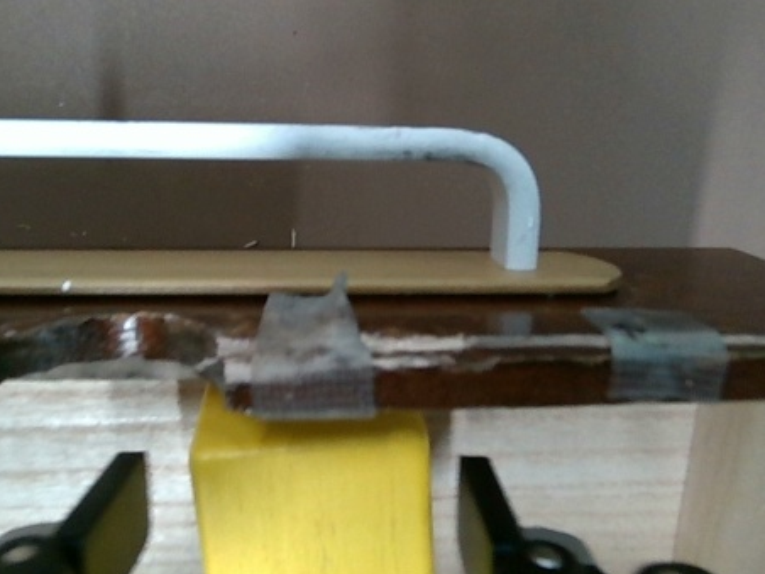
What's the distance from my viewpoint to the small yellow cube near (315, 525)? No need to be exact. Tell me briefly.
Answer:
Approximately 14 centimeters.
